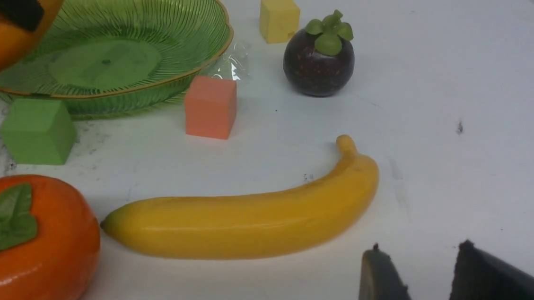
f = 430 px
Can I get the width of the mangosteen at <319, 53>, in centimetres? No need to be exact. To fit around the mangosteen at <319, 53>, the fingers should spread 7 centimetres.
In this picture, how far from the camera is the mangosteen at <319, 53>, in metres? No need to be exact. The mangosteen at <319, 53> appears at a camera distance of 0.37 metres.
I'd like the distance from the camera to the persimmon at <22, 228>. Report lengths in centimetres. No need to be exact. Measured from the camera, the persimmon at <22, 228> is 20 centimetres away.
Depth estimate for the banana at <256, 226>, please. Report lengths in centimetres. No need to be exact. The camera sees the banana at <256, 226> at a depth of 25 centimetres.
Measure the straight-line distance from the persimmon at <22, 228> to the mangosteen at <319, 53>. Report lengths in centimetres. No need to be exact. The Euclidean distance from the persimmon at <22, 228> to the mangosteen at <319, 53> measures 27 centimetres.
